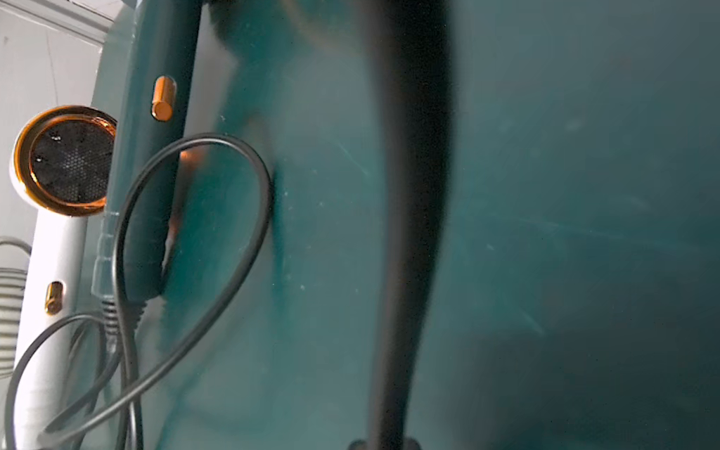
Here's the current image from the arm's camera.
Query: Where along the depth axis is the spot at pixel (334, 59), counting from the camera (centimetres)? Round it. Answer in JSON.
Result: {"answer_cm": 18}
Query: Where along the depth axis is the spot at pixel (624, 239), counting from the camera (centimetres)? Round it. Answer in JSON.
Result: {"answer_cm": 9}
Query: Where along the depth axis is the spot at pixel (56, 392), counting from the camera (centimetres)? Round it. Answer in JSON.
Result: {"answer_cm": 38}
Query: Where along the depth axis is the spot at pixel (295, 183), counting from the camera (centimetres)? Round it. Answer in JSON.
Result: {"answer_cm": 19}
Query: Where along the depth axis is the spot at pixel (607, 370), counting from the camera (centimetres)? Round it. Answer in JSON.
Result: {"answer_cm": 9}
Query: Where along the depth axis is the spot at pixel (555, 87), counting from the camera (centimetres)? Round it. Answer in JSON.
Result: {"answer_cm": 11}
